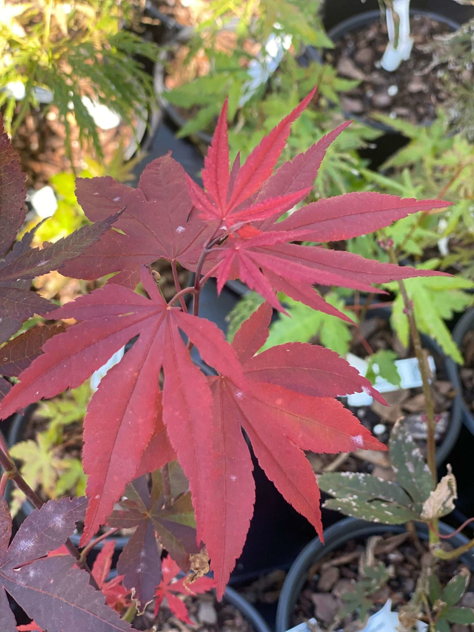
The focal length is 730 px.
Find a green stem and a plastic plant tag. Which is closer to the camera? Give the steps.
Green stem: at (423, 374), depth ≈ 39.8 cm
Plastic plant tag: at (383, 384), depth ≈ 52.7 cm
Compare the depths: 39.8 < 52.7
Answer: green stem
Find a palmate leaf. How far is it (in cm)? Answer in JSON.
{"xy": [274, 432], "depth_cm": 29.4}
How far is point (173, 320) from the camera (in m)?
0.277
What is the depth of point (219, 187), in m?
0.270
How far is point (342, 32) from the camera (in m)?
0.750
